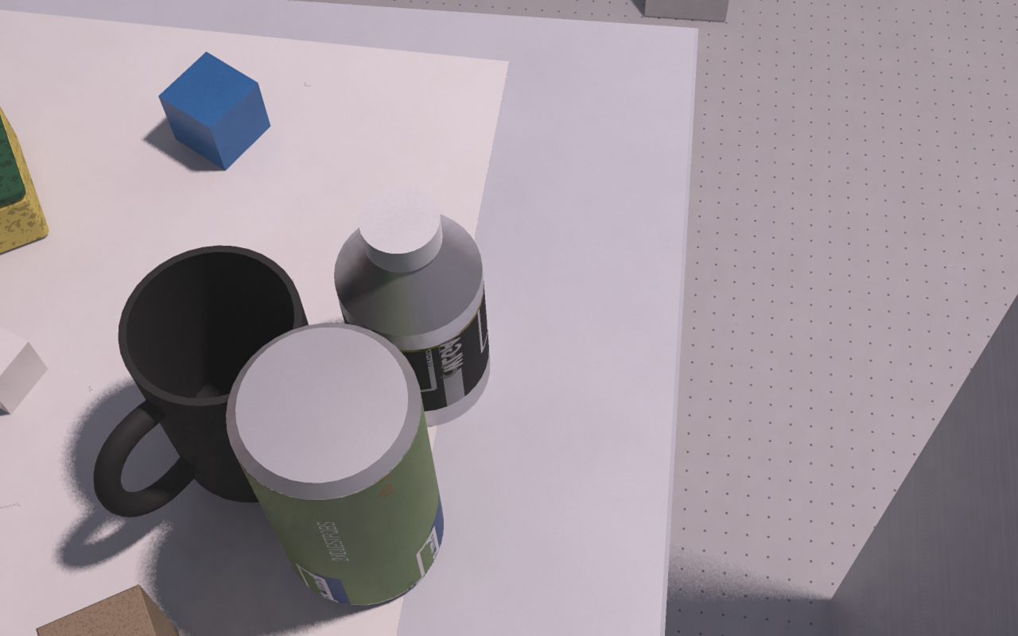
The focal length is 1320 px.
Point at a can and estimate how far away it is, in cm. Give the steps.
Location: (339, 459)
Endpoints: (261, 504), (426, 422)
Apparent span = √((426 - 261)² + (504 - 422)²) = 184 px
Real span ≈ 6.4 cm
Distance from the camera = focal length · real span / apparent span = 1320 · 6.4 / 184 = 45.9 cm
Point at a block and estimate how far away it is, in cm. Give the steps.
Location: (215, 110)
Endpoints: (181, 74), (250, 145)
Apparent span = √((250 - 181)² + (145 - 74)²) = 99 px
Real span ≈ 4.6 cm
Distance from the camera = focal length · real span / apparent span = 1320 · 4.6 / 99 = 61.3 cm
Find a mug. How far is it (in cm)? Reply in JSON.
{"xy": [193, 356], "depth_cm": 55.7}
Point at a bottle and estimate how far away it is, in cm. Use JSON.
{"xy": [419, 296], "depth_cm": 49.3}
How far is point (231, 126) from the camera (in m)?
0.625
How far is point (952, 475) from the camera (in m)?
1.006
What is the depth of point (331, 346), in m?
0.452
